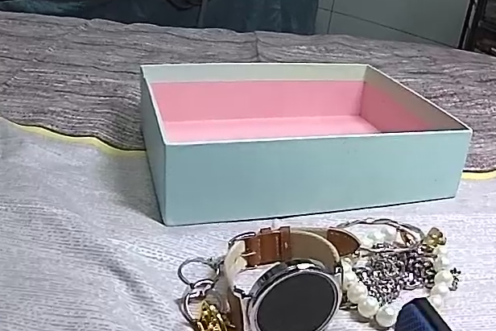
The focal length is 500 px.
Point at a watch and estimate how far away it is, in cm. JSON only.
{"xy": [289, 307], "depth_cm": 19.0}
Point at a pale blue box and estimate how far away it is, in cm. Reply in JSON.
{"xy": [244, 179], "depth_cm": 26.2}
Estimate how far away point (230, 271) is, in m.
0.221
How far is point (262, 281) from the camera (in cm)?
18.6
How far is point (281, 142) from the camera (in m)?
0.256
